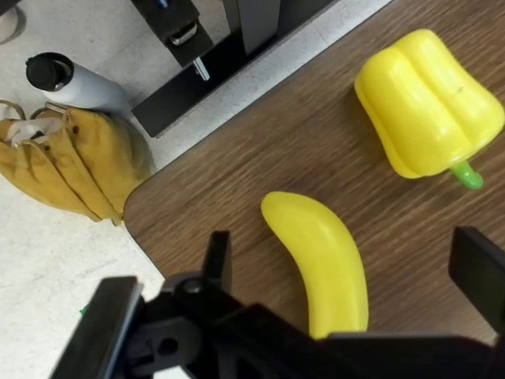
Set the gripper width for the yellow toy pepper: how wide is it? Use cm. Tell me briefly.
The yellow toy pepper: about 5.8 cm.
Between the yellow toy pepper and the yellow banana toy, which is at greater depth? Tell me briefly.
It would be the yellow banana toy.
